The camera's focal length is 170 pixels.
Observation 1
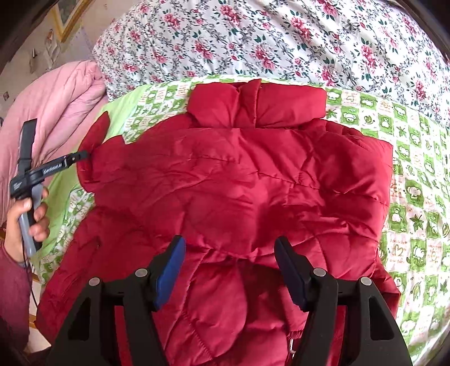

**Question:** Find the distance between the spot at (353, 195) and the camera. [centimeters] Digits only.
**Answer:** 14.6

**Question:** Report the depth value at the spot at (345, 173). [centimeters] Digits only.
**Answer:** 15.1

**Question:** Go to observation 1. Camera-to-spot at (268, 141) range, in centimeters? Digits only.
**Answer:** 19.9

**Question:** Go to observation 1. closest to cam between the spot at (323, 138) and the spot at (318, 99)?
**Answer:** spot at (323, 138)

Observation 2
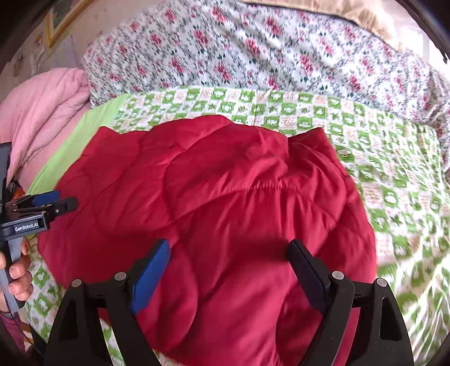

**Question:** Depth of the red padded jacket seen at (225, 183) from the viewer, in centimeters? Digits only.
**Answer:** 15.3

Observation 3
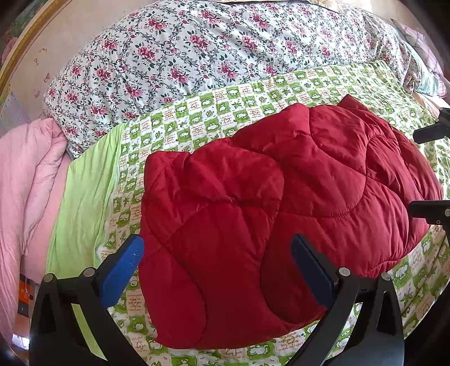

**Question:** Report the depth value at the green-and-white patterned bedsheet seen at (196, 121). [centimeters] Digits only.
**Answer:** 45.3

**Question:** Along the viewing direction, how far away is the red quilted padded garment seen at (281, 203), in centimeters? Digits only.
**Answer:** 17.5

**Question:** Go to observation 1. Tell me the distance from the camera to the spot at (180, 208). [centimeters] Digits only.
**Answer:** 17.9

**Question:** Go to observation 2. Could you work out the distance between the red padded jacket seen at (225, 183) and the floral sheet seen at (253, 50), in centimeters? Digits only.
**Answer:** 40.4

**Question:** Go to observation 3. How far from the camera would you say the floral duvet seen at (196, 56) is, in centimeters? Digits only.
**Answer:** 38.7

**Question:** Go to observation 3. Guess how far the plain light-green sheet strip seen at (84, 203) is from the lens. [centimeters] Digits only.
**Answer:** 42.6

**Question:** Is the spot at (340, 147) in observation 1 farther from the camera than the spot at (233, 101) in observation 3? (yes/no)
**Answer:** No

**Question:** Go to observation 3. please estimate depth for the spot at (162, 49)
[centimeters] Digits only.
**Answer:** 35.0

